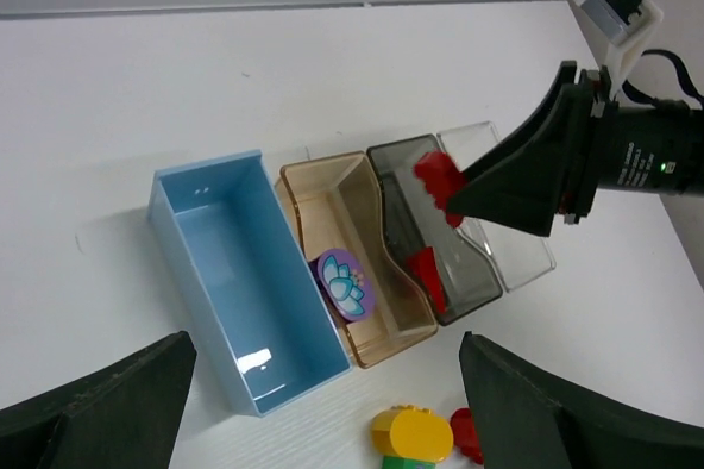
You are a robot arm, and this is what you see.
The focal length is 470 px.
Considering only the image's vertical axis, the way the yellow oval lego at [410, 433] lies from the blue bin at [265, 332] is down.
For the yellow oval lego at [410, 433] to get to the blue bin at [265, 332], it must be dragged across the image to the left.
